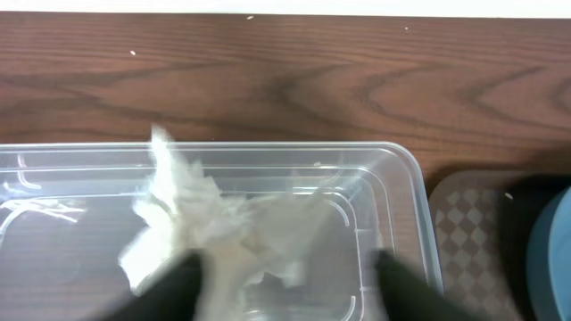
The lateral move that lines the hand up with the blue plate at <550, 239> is 7.2 inches right.
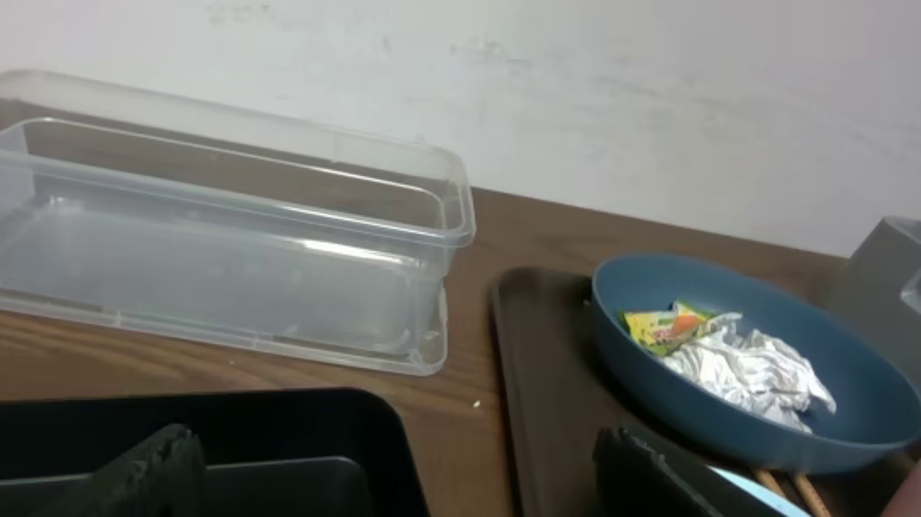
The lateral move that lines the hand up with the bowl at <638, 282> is 7.5 inches right.
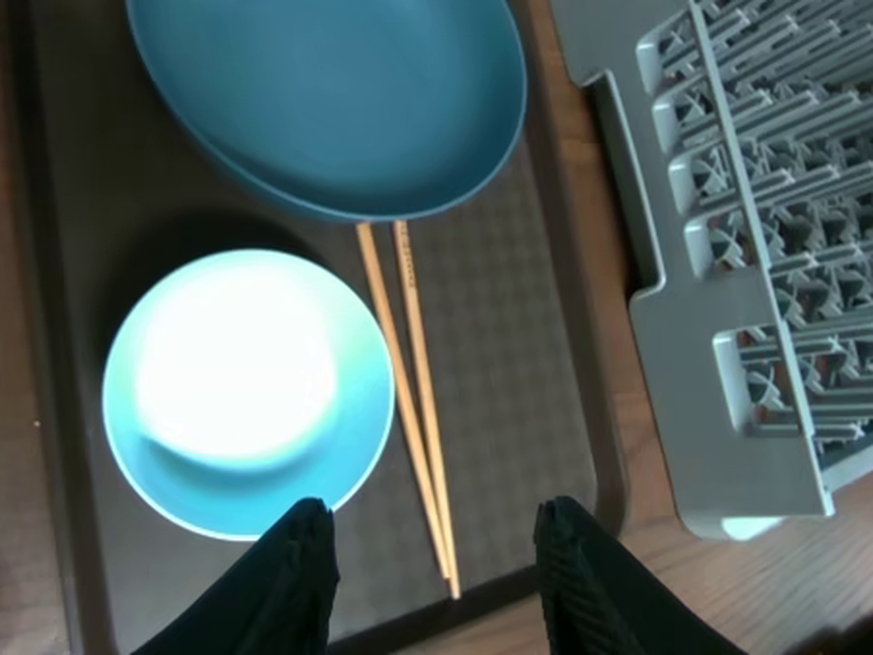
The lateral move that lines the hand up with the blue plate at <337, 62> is 2.0 inches left.
